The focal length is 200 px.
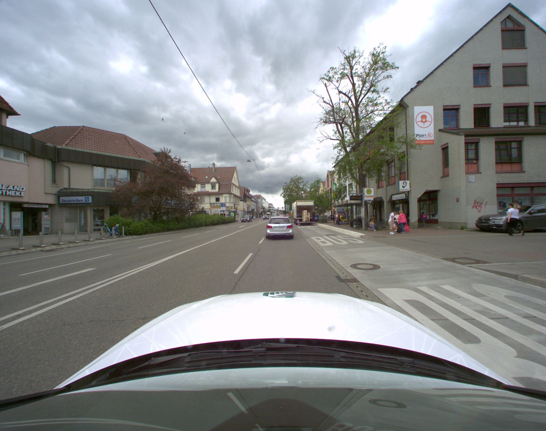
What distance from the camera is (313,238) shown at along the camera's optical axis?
1290 cm

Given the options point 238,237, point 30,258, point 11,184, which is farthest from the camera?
point 11,184

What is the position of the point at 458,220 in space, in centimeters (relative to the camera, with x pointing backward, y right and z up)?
(-1459, 1300, -42)

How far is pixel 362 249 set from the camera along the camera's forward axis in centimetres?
836

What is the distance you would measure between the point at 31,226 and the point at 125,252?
65.4 ft

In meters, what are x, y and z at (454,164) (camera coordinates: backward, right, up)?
(-14.81, 12.91, 3.53)

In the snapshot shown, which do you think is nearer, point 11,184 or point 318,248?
point 318,248

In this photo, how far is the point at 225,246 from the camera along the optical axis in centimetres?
1003

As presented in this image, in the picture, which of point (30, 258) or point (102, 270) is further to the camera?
point (30, 258)

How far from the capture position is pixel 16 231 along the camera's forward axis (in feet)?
55.8

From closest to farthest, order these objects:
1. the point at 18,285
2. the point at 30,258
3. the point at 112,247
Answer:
1. the point at 18,285
2. the point at 30,258
3. the point at 112,247

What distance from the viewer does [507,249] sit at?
7123mm

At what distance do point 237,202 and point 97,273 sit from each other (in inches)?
2227

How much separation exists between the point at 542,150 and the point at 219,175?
54.6 metres

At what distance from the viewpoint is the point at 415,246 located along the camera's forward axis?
8415mm

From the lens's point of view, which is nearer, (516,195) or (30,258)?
(30,258)

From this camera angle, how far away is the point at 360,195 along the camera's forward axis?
16.0 m

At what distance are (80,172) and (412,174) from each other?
3071cm

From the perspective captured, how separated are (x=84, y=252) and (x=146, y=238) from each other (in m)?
6.78

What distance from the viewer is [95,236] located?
17.4 metres

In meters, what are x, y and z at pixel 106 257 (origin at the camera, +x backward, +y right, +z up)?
(-7.89, -6.57, -1.65)

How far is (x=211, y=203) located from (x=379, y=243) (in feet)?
159

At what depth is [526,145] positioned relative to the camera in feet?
47.4
